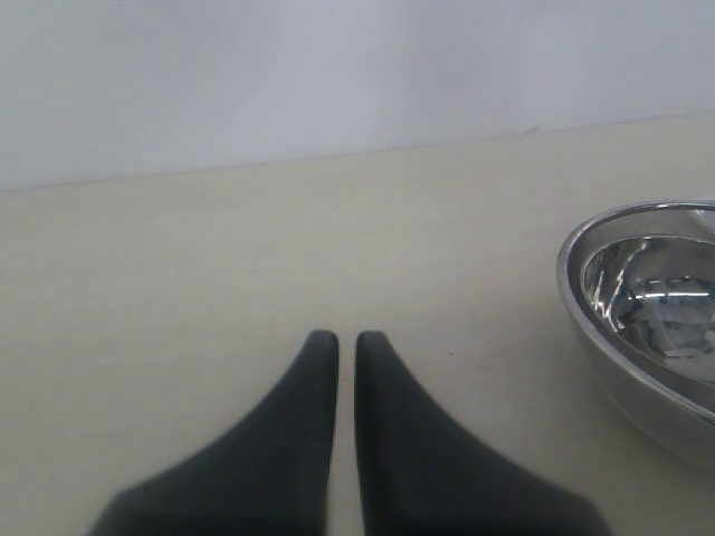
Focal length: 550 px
Between the spot at pixel column 234, row 226 and the spot at pixel column 68, row 335, the one more in the foreground is the spot at pixel column 68, row 335.
Between the spot at pixel column 603, row 250 and the spot at pixel column 437, row 89, the one that lies farther from the camera is the spot at pixel column 437, row 89.
The estimated depth of the spot at pixel column 315, row 85 from the camera is 66.9 cm.
The distance between the lens and the spot at pixel column 377, row 61 is 66.5 cm.
Between the spot at pixel column 315, row 85 and the spot at pixel column 68, row 335, the distance is 39.3 cm.
